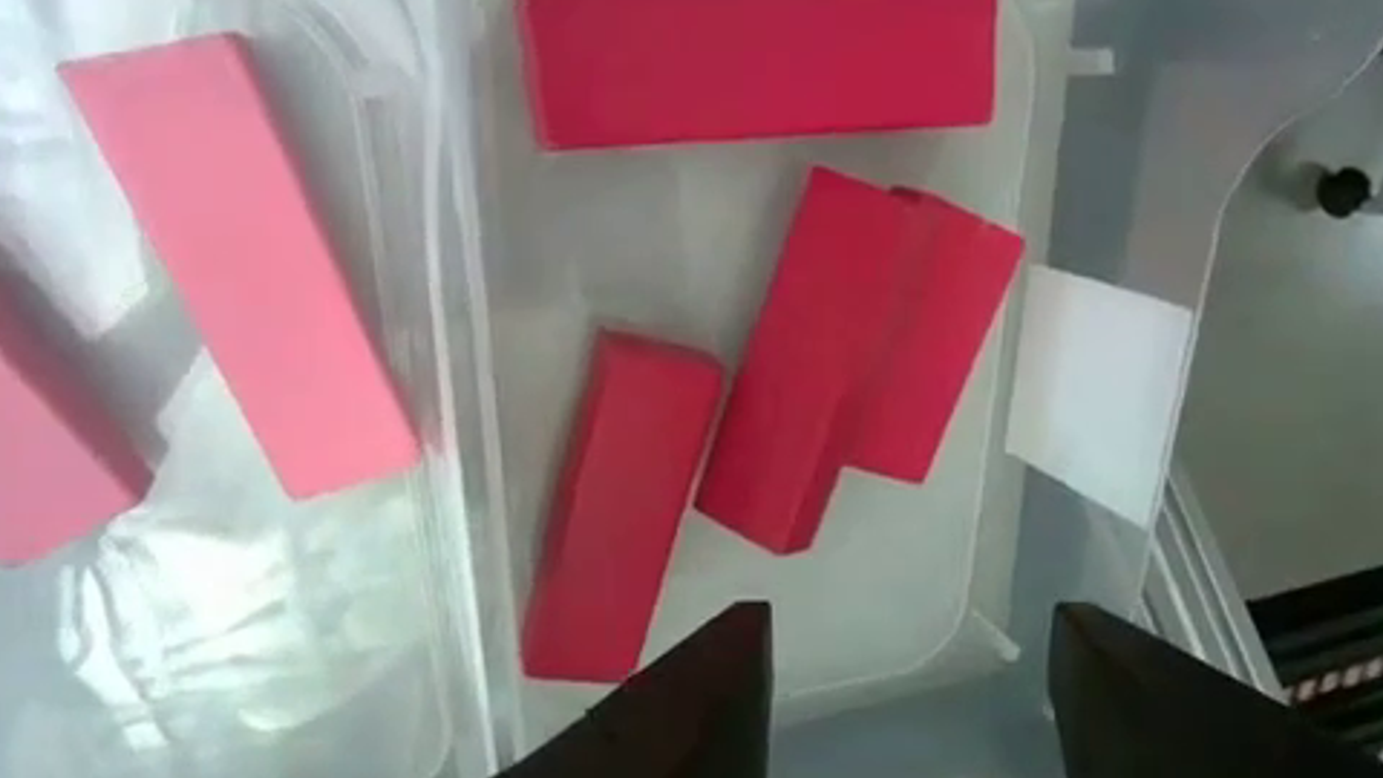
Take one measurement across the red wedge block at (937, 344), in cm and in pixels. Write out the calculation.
Actual size ≈ 6.1 cm
Edge pixels: (913, 479), (962, 213)
Apparent size = √((962 - 913)² + (479 - 213)²) = 270 px
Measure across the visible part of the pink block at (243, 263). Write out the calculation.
Actual size ≈ 2.5 cm
Edge pixels: (182, 294), (321, 224)
Apparent size = √((321 - 182)² + (294 - 224)²) = 156 px
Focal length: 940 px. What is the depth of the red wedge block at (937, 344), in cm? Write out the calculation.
Distance from the camera = focal length · actual size / apparent size = 940 · 6.1 / 270 = 21.2 cm
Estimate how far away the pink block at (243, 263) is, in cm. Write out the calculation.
Distance from the camera = focal length · actual size / apparent size = 940 · 2.5 / 156 = 15.1 cm
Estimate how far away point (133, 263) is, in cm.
16.2
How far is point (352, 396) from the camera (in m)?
0.166
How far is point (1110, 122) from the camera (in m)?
0.206
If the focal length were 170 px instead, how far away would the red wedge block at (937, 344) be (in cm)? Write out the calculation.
Distance from the camera = focal length · actual size / apparent size = 170 · 6.1 / 270 = 3.8 cm
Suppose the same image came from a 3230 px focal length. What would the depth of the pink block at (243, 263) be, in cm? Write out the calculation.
Distance from the camera = focal length · actual size / apparent size = 3230 · 2.5 / 156 = 51.8 cm
